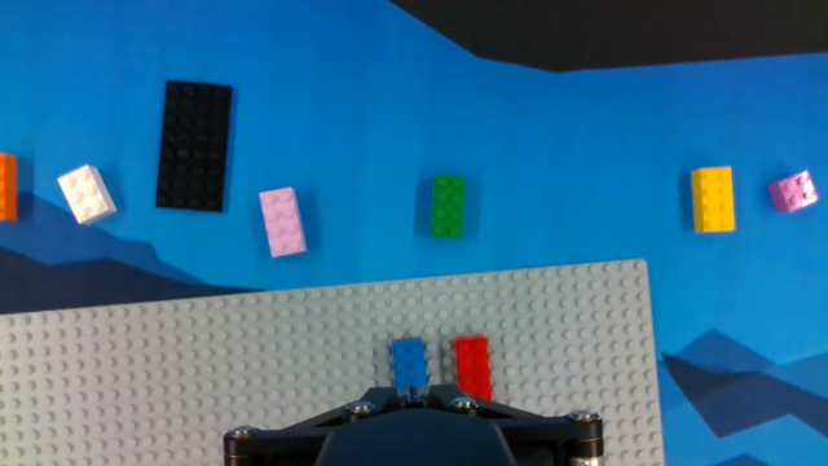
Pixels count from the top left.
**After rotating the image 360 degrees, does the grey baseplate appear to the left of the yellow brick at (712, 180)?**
Yes

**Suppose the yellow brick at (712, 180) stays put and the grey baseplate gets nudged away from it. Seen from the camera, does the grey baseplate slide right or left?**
Left

